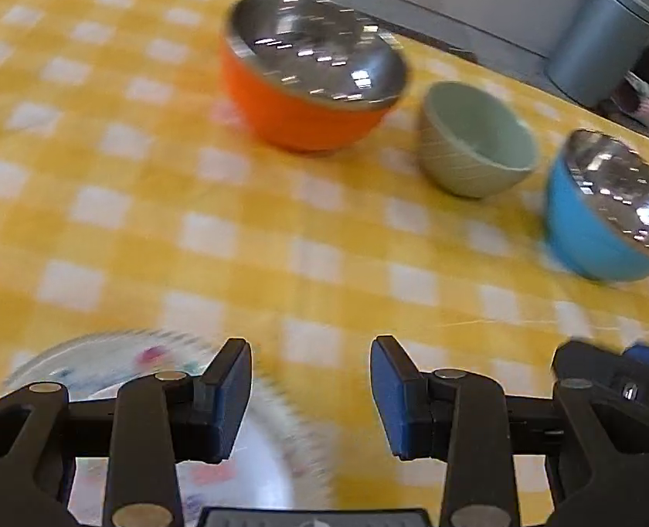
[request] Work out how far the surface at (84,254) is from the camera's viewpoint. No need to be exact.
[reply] Looks like 28 cm.
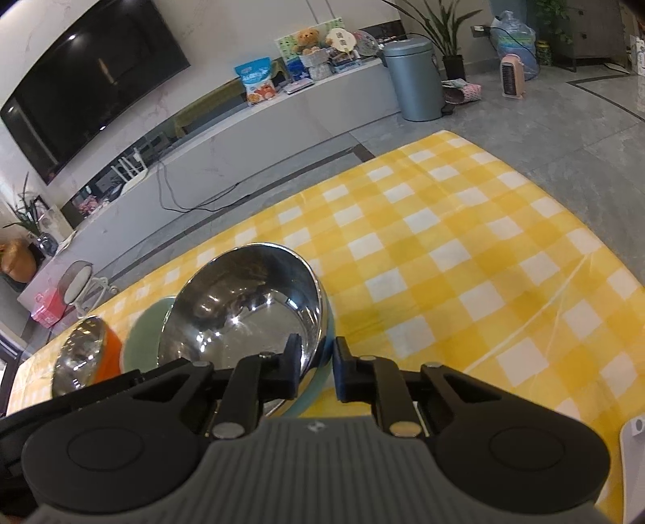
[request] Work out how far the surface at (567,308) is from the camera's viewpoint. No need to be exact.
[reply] Looks like 17 cm.
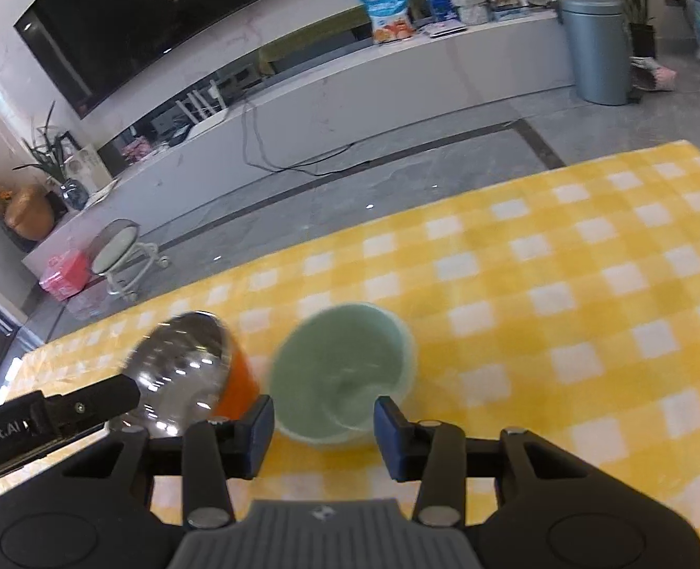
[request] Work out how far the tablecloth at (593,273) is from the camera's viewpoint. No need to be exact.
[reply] Looks like 26 cm.
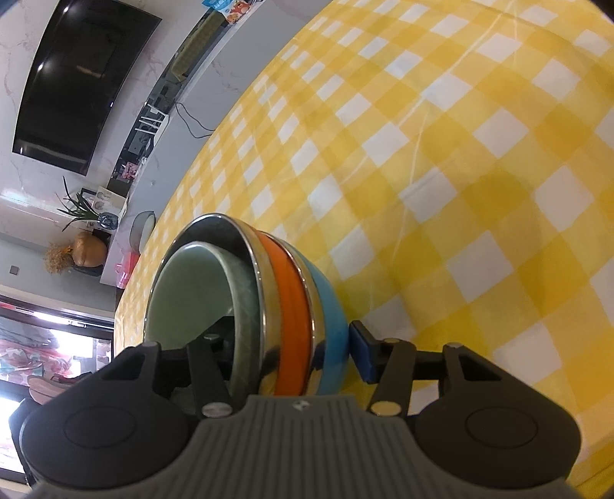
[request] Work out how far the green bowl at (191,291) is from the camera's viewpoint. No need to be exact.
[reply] Looks like 16 cm.
